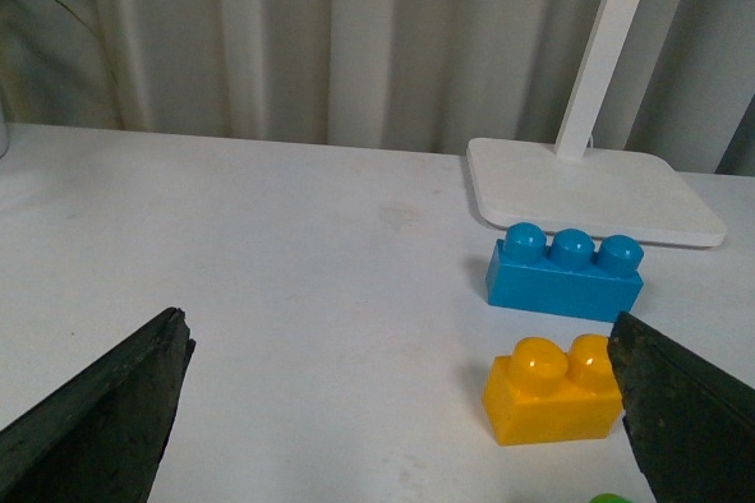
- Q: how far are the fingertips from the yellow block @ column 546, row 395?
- 19.1 cm
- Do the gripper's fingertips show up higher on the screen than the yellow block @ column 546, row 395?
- yes
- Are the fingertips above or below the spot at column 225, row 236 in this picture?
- below
